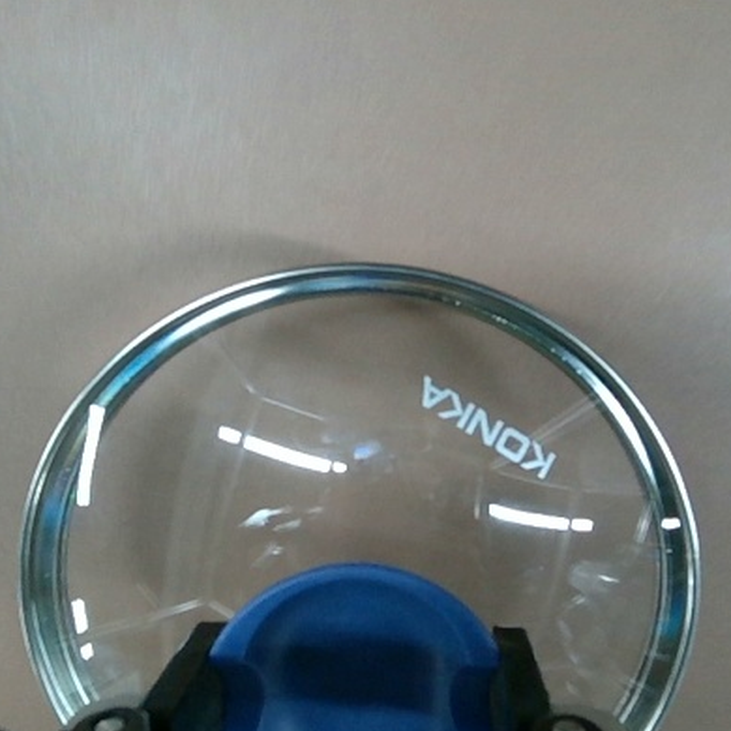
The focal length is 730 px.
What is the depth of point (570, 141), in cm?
21.3
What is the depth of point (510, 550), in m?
0.205
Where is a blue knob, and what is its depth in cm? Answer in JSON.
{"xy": [355, 698], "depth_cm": 13.4}
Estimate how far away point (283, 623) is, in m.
0.132
